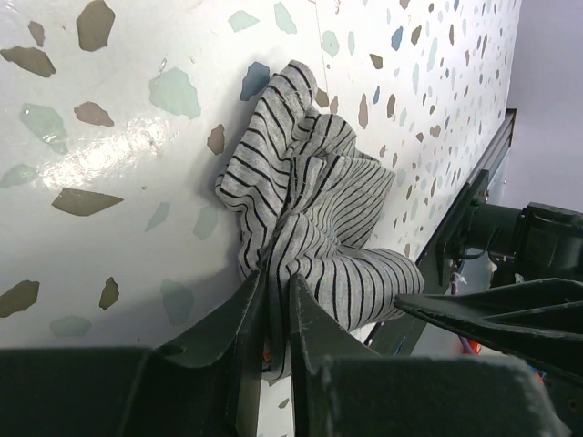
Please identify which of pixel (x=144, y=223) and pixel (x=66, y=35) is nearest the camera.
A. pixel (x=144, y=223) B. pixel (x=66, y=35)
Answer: B
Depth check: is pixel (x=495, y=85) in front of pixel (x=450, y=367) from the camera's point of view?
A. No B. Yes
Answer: A
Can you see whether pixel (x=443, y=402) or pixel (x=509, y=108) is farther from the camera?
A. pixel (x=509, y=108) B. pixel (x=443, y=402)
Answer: A
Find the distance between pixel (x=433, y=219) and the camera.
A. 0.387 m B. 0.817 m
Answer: A
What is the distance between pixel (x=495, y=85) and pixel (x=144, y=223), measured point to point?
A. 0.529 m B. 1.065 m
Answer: A
